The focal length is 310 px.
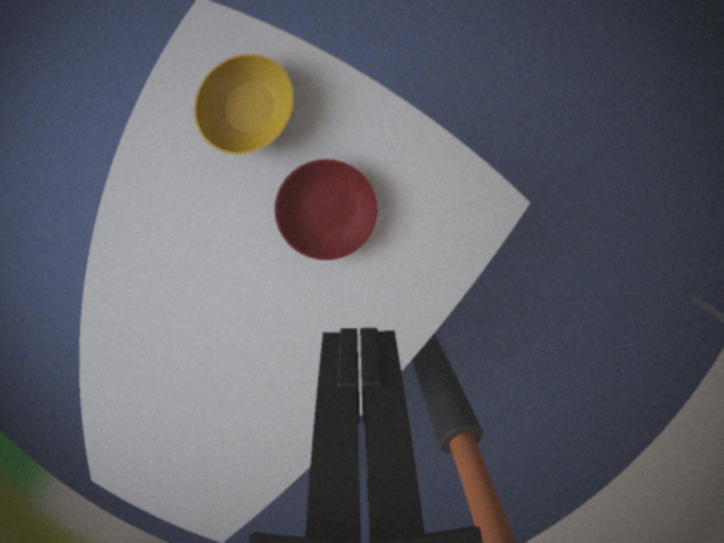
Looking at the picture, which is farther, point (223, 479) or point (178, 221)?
point (223, 479)

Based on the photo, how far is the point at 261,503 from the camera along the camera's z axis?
1.986 feet

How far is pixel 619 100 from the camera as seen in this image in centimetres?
90.9

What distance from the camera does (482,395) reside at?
141.3cm

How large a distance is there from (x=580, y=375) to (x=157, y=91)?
6.946ft

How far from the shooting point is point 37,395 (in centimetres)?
131.7

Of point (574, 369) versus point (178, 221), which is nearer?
point (178, 221)

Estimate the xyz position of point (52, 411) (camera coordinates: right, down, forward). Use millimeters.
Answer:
(-2398, 1083, 1374)

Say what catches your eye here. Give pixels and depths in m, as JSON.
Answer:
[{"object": "bowl", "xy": [326, 209], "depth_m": 0.360}]

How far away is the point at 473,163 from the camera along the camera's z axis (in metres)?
0.354

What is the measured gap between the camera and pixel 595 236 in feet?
3.743

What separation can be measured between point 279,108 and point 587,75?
1341 mm

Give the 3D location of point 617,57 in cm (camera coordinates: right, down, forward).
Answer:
(116.1, -97.5, 83.0)

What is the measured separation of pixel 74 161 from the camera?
2.812 ft

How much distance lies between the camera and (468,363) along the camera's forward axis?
132.4cm

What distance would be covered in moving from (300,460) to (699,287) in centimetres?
282.8

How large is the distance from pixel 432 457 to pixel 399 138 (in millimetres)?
1804

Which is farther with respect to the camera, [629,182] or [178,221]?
[629,182]
